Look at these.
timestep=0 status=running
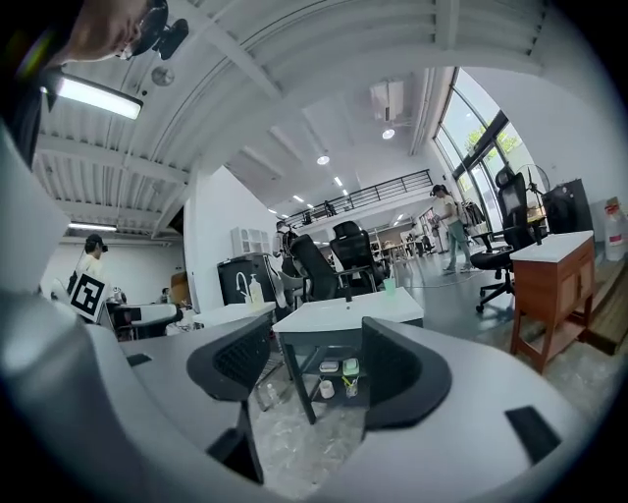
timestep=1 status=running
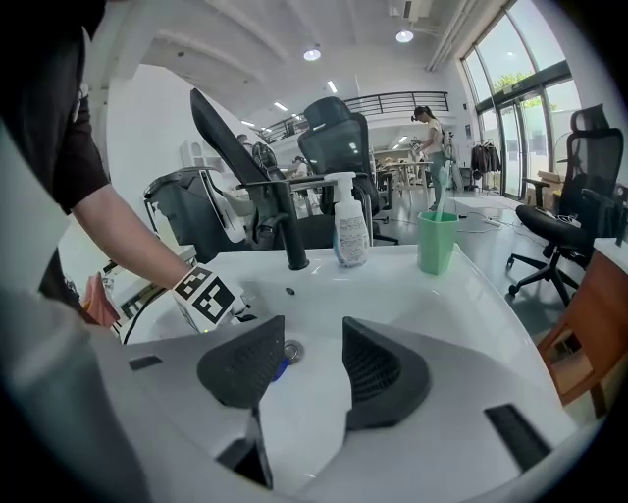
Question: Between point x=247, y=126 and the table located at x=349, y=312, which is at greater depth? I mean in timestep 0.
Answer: Point x=247, y=126.

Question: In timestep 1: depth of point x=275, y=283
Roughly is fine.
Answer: 29 cm.

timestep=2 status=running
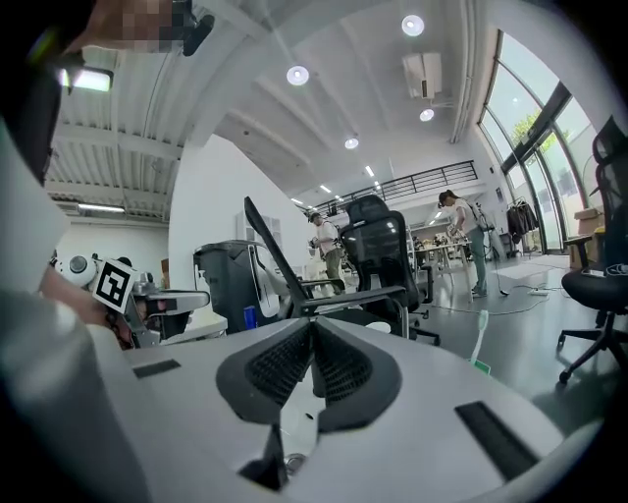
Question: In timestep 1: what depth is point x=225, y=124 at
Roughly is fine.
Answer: 26 cm.

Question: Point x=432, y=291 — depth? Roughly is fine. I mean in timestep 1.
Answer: 18 cm.

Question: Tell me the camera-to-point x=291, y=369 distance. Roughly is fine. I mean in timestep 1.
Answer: 23 cm.

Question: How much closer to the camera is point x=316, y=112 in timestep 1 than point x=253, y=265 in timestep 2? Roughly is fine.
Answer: 67 cm.

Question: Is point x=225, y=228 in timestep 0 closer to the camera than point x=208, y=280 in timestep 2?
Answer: No.

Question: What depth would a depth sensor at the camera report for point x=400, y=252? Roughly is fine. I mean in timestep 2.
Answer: 81 cm.

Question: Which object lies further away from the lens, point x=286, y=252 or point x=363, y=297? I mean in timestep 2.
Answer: Point x=286, y=252.

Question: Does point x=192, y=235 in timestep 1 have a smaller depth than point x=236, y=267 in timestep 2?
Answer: Yes.

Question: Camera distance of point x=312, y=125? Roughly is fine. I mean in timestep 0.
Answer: 429 cm.

